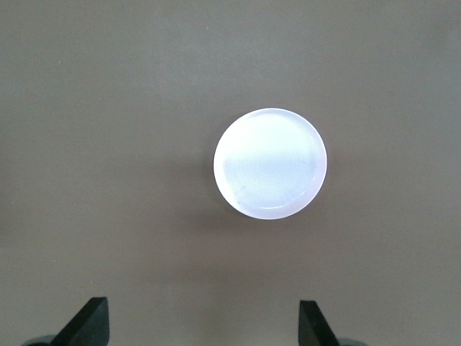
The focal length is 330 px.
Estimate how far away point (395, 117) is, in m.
0.528
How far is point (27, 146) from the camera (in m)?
0.547
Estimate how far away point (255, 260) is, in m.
0.592
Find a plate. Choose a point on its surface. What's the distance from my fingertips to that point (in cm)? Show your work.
Where the fingertips would meet: at (206, 307), depth ≈ 16.4 cm
Plate: at (269, 165), depth ≈ 54.3 cm
Ahead = object depth − fingertip depth = 54.3 − 16.4 = 37.9 cm
Right of the fingertips ≈ 8.1 cm
Down from the fingertips ≈ -10.0 cm
Straight-line distance = √(ahead² + right² + down²) = √(37.9² + 8.1² + (-10.0)²) = 40.0 cm
